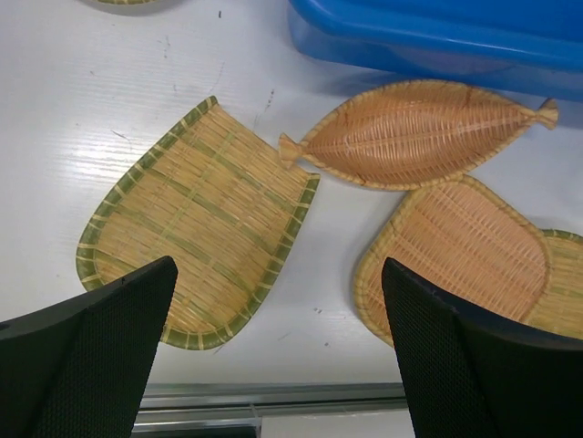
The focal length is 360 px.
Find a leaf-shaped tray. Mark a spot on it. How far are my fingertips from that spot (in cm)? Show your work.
Where the fingertips would meet: at (276, 262), depth ≈ 14.9 cm
Leaf-shaped tray: at (412, 134), depth ≈ 37.9 cm
Forward = object depth − fingertip depth = 37.9 − 14.9 = 23.0 cm
Right of the fingertips ≈ 13.4 cm
Down from the fingertips ≈ -11.0 cm
Straight-line distance = √(forward² + right² + down²) = √(23.0² + 13.4² + (-11.0)²) = 28.8 cm
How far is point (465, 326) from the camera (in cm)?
7.8
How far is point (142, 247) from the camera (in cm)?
33.5
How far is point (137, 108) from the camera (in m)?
0.331
